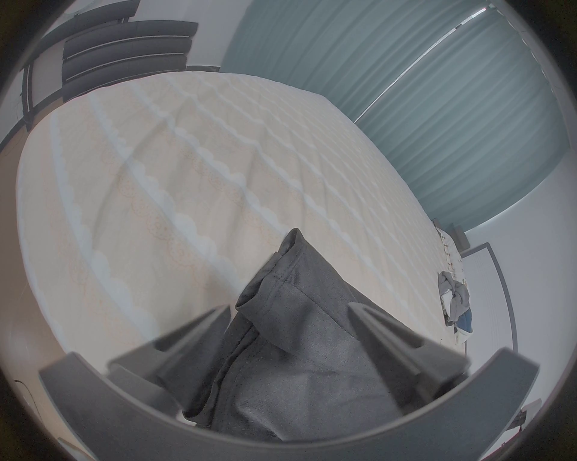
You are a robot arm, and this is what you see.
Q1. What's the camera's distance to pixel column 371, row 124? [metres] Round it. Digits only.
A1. 1.08

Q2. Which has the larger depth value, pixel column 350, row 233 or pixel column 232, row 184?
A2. pixel column 350, row 233

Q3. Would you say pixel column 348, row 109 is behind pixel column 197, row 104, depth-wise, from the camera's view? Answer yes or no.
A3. Yes

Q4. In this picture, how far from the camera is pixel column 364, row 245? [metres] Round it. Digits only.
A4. 0.26

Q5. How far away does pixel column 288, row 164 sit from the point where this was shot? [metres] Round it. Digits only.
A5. 0.24

